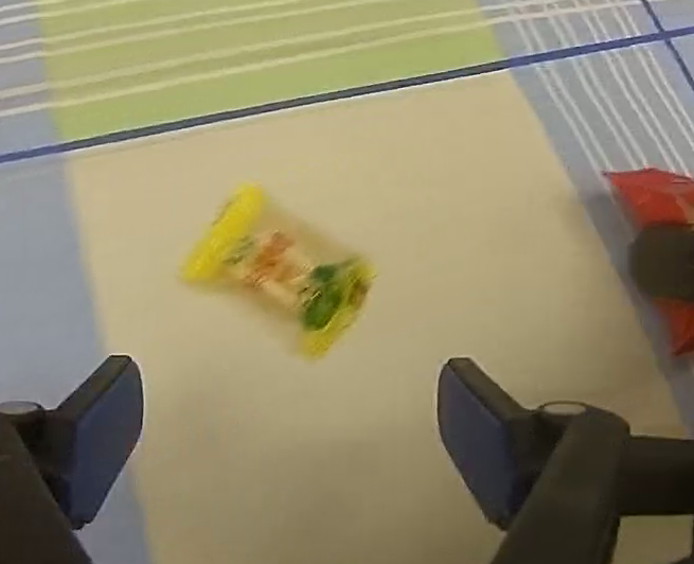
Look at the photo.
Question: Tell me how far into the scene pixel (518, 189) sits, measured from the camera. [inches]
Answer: 9.3

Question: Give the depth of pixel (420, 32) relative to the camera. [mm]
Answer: 257

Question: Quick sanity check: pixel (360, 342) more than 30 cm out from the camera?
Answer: No.

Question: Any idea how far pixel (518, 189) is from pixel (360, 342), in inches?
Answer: 2.8

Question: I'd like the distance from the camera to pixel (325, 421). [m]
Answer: 0.197

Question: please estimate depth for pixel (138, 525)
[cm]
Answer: 17.7

